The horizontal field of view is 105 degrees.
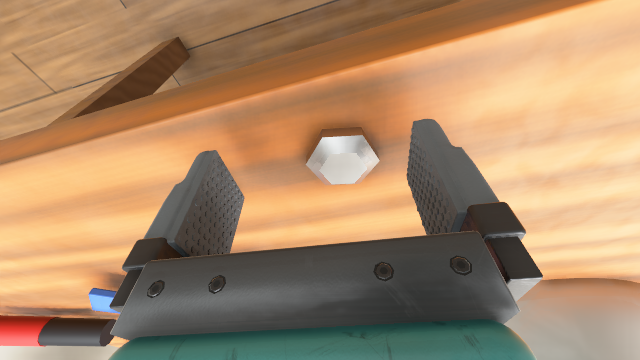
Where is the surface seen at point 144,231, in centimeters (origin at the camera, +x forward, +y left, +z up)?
(21.4, 15.2, -4.5)

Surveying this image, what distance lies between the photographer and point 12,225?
207 millimetres

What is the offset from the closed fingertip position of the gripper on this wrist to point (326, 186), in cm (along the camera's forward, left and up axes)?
(4.3, -0.6, -1.3)

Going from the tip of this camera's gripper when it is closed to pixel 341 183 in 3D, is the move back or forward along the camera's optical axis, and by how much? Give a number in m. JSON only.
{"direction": "forward", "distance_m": 0.021}

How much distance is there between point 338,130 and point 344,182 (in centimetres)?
3.2

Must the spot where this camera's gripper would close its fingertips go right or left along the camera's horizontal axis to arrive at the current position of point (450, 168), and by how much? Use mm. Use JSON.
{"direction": "right", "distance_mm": 48}

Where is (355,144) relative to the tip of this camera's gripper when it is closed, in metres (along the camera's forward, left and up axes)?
(0.003, -0.021, 0.011)

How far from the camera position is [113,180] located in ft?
0.555

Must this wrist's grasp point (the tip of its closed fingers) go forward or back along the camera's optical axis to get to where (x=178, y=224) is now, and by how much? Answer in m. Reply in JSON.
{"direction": "back", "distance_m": 0.039}

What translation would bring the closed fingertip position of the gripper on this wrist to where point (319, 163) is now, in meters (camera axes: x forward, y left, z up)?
(0.011, -0.001, 0.001)

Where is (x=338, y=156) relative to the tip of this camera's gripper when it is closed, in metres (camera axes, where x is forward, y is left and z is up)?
(0.005, -0.012, 0.005)

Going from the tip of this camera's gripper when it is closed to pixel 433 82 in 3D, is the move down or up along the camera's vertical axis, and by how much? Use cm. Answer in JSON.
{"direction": "up", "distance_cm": 4.0}

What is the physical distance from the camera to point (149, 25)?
2.395 feet

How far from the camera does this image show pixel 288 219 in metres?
0.202

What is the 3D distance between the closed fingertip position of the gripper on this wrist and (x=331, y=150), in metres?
0.012

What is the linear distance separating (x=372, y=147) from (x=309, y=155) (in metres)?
0.037

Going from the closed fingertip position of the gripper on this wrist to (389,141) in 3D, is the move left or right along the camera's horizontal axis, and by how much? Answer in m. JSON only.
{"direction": "right", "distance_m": 0.043}

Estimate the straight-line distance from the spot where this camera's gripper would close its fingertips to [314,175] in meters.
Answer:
0.036

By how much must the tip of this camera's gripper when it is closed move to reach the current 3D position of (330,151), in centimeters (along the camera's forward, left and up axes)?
(0.4, -0.7, 0.7)
